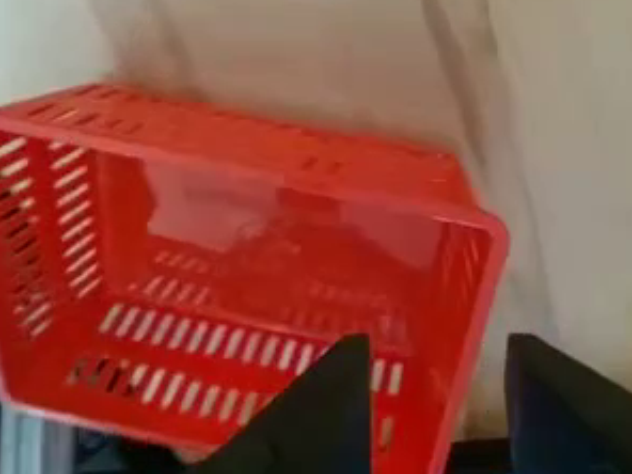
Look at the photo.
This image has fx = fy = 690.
<question>Give an estimate of the distance between the point at (60, 174) and the point at (287, 423). Measure in cm. A rough figure will do. Number only.</question>
<answer>17</answer>
<question>Judging by depth only, is the point at (624, 52) nearer to the viewer than the point at (287, 423)?</question>
<answer>Nope</answer>
<question>Let me know the depth of the point at (60, 174). Measure in cm. A rough figure will do. Number only.</question>
<answer>22</answer>
